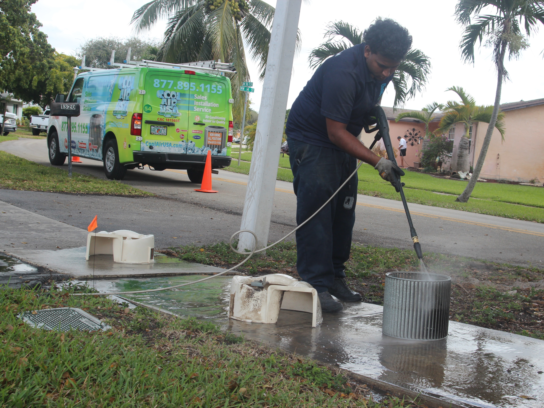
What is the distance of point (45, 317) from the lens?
100 inches

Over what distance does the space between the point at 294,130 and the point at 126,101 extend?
306 inches

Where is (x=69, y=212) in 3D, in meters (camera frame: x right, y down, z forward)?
(-2.59, 0.10, 6.42)

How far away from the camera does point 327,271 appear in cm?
328

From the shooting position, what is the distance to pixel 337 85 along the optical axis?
10.1ft

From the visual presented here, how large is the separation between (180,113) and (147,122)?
721mm

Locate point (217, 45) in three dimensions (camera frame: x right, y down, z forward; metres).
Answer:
(-2.18, -6.29, 19.95)

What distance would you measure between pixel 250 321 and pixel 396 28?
6.44 feet

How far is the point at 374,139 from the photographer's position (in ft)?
11.7

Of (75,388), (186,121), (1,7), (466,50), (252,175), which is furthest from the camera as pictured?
(1,7)

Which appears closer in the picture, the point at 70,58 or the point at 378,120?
the point at 378,120

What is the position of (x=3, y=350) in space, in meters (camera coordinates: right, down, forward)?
(-1.07, 0.59, 2.00)

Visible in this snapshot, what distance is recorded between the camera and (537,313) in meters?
3.53

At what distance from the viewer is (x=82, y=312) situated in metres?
2.64

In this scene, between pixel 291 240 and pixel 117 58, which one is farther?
pixel 117 58

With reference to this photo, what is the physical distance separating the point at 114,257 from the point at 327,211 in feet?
6.07

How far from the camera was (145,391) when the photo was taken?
1880mm

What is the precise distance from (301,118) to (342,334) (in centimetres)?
145

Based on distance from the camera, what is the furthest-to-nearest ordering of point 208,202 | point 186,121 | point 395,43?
point 186,121
point 208,202
point 395,43

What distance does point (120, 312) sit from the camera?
9.12ft

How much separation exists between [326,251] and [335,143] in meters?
0.71

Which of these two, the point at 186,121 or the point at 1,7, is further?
the point at 1,7

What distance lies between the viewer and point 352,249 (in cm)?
556
